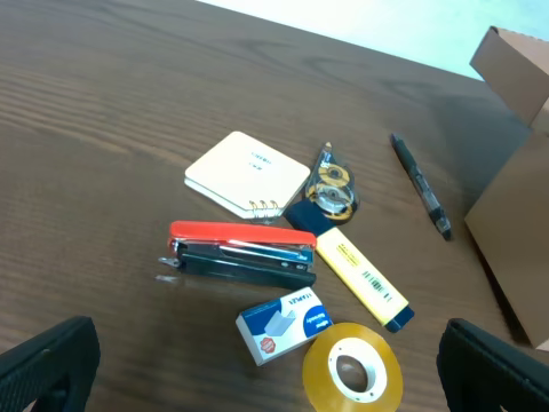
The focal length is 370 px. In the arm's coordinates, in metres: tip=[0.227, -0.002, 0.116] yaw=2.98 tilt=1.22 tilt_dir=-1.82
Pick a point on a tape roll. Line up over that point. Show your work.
Tape roll: at (348, 339)
Spot straight below the gripper: below the picture
Error right in the picture ≈ 0.078 m
Error up in the picture ≈ 0.052 m
Picture right, in the arm's axes = (cos(yaw), sin(yaw)) = (cos(2.98), sin(2.98)) = (-0.987, 0.161)
Picture up, in the arm's axes = (-sin(yaw), cos(yaw)) = (-0.161, -0.987)
Move = error right * picture right + error up * picture up = 0.078 * (-0.987, 0.161) + 0.052 * (-0.161, -0.987) = (-0.085, -0.039) m
New position = tip + move = (0.227, -0.002) + (-0.085, -0.039) = (0.142, -0.041) m
Length of the move = sqrt((-0.085)^2 + (-0.039)^2) = 0.094 m
Lined up to begin with (within 0.02 m)? 0.094 >= 0.02, so no
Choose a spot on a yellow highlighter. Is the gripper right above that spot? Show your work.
Yellow highlighter: at (383, 301)
Spot straight below the gripper: below the picture
Error right in the picture ≈ 0.110 m
Error up in the picture ≈ 0.084 m
Picture right, in the arm's axes = (cos(yaw), sin(yaw)) = (cos(2.98), sin(2.98)) = (-0.987, 0.161)
Picture up, in the arm's axes = (-sin(yaw), cos(yaw)) = (-0.161, -0.987)
Move = error right * picture right + error up * picture up = 0.110 * (-0.987, 0.161) + 0.084 * (-0.161, -0.987) = (-0.122, -0.065) m
New position = tip + move = (0.227, -0.002) + (-0.122, -0.065) = (0.105, -0.067) m
Length of the move = sqrt((-0.122)^2 + (-0.065)^2) = 0.138 m
Lined up (within 0.02 m)? 0.138 >= 0.02, so no
